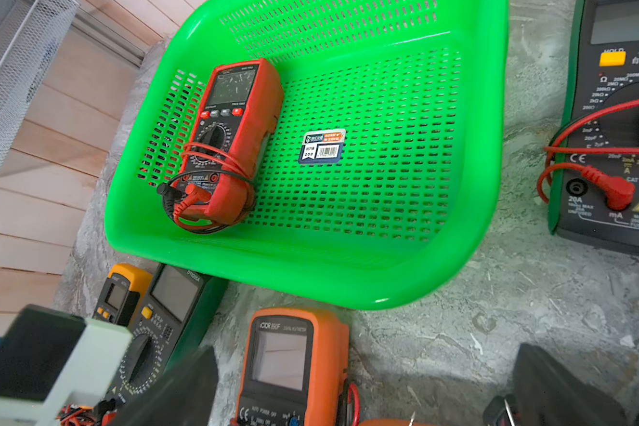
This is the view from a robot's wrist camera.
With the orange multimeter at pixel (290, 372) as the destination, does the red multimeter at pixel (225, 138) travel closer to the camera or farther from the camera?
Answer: closer
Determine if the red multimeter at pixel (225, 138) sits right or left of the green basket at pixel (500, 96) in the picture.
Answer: left
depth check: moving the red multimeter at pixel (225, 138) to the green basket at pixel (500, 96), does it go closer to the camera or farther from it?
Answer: closer
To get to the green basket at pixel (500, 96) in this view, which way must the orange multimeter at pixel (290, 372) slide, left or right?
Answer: right
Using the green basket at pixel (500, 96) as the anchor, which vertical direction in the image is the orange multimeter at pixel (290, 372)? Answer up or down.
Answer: down
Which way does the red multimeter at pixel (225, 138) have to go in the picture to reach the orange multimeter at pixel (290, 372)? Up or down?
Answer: down
